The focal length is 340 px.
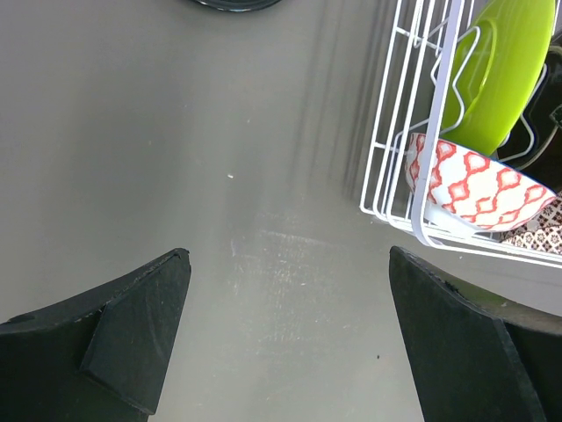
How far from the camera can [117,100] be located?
25.5cm

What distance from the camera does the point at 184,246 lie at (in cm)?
28.0

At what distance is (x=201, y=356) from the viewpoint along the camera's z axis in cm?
29.2

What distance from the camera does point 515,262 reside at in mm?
419

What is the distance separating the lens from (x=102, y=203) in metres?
0.256

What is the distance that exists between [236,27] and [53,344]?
0.279 meters

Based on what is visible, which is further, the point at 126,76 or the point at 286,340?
the point at 286,340

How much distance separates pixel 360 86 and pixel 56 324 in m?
0.315

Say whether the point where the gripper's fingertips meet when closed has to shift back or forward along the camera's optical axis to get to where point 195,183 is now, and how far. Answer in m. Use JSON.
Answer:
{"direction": "forward", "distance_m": 0.130}

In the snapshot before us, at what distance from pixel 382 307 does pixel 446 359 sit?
27.3 centimetres

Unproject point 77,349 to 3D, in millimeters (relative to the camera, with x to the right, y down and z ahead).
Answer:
(-45, 30, 73)

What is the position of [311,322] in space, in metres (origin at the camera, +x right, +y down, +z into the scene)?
(0.025, 0.105, 0.327)

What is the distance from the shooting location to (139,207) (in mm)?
266

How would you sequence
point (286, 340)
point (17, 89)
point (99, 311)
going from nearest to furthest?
point (99, 311)
point (17, 89)
point (286, 340)

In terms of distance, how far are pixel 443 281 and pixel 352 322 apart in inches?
10.21

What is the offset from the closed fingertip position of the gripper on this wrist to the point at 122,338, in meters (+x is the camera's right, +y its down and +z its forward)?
(-0.045, 0.015, -0.057)

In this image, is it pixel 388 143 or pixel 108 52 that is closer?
pixel 108 52

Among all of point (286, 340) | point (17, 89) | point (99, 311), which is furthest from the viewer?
point (286, 340)

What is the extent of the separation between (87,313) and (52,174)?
0.690 feet

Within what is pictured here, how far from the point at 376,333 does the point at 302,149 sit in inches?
8.04

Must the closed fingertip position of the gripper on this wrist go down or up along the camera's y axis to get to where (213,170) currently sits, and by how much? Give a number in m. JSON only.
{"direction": "up", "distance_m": 0.053}

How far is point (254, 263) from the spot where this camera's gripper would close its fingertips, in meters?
0.158

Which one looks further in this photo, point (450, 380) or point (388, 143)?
point (388, 143)

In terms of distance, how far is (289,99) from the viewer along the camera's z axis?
301 mm

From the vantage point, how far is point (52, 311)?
8.1cm

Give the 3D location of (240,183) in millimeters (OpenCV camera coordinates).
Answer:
(-39, -24, 292)

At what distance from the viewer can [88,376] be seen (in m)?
0.077
